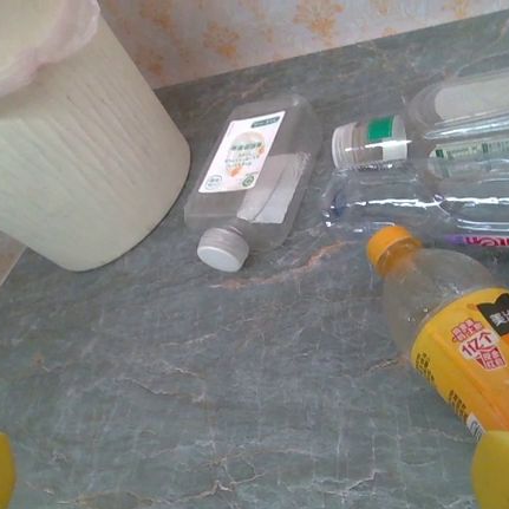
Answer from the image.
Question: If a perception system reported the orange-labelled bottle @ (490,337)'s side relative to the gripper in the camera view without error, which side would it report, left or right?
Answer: right

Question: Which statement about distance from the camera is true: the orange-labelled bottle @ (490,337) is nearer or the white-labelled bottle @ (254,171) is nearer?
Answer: the orange-labelled bottle is nearer

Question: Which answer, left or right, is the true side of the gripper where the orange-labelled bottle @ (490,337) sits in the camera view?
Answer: right

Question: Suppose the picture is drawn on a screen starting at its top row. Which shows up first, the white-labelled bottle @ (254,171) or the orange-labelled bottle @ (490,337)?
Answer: the white-labelled bottle

